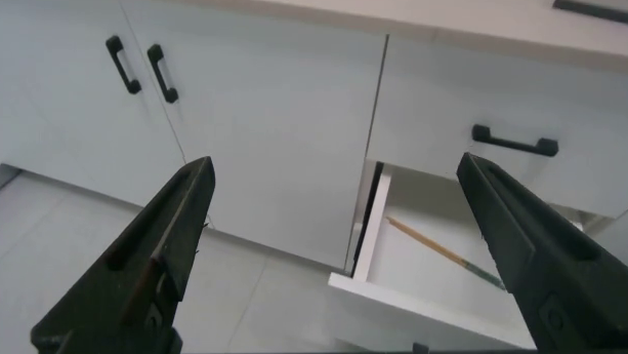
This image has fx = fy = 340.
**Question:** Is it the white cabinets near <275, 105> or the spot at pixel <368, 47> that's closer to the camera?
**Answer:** The spot at pixel <368, 47> is closer.

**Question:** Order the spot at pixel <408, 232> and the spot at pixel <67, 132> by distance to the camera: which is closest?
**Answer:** The spot at pixel <408, 232>.

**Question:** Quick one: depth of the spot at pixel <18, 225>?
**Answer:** 108.9 cm.

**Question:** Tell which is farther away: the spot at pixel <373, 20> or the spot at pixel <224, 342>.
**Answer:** It would be the spot at pixel <224, 342>.

